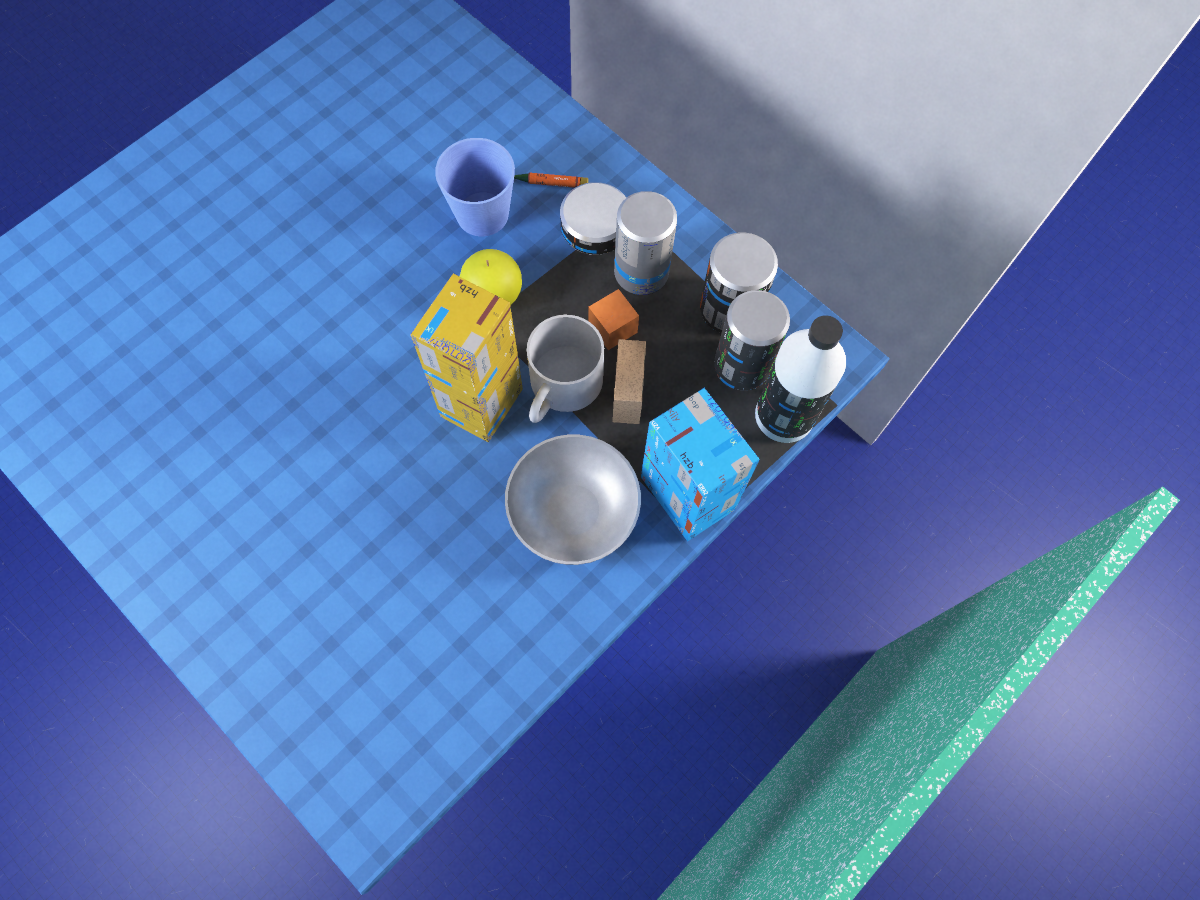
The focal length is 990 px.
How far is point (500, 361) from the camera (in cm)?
100.5
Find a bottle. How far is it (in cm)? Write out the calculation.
Position in the image: (801, 381)
Endpoints: (774, 362), (831, 394)
Size in the image = √((831 - 774)² + (394 - 362)²) = 65 px
Physical size ≈ 6.6 cm
Distance = focal length × physical size / size in the image = 990 × 6.6 / 65 = 100.5 cm
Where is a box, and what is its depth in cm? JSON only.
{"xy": [696, 463], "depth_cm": 92.8}
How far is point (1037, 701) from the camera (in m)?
1.896
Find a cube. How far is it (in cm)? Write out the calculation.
Position in the image: (613, 318)
Endpoints: (601, 299), (626, 338)
Size in the image = √((626 - 601)² + (338 - 299)²) = 46 px
Physical size ≈ 5.2 cm
Distance = focal length × physical size / size in the image = 990 × 5.2 / 46 = 111.9 cm
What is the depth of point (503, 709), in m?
1.008
